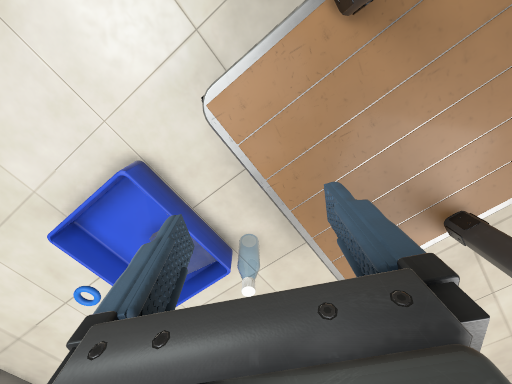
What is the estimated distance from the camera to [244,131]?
41.4cm

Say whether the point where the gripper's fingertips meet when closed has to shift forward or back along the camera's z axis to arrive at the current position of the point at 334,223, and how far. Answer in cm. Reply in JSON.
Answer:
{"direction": "back", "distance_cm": 1.8}

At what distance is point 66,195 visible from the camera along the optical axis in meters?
0.611

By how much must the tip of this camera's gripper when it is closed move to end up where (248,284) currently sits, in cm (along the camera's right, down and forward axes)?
(-1.7, 19.4, 35.8)

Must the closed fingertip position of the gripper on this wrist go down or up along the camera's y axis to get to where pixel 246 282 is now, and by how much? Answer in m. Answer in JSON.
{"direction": "down", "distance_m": 0.192}

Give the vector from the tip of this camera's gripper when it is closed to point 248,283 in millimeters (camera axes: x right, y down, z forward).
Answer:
(-17, 193, 361)

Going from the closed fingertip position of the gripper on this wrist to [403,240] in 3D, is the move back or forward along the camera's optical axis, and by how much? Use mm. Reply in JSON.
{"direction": "back", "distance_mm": 69}

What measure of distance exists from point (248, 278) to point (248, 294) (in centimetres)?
3.4

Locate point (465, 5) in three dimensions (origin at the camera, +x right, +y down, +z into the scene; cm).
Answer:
(32.2, -28.6, 34.4)

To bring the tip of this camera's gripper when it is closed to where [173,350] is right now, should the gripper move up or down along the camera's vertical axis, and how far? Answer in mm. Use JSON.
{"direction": "down", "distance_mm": 22}

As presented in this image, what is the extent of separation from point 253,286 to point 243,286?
0.90 inches

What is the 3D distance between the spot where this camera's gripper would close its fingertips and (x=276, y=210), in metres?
0.496

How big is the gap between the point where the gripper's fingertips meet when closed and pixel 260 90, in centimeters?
30.3

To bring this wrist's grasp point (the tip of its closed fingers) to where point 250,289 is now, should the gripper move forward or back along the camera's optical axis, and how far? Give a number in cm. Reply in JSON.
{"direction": "forward", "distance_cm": 35.6}

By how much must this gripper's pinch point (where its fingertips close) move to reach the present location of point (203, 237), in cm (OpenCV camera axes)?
(-13.9, 10.4, 44.3)

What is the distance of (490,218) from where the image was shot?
26.37 inches

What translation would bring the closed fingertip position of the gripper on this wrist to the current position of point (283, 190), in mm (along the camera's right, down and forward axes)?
(57, -20, 312)

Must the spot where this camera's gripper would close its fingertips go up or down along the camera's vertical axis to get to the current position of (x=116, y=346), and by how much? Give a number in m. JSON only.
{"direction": "down", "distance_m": 0.024}

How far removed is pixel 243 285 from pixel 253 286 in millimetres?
23

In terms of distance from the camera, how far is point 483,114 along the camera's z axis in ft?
1.347
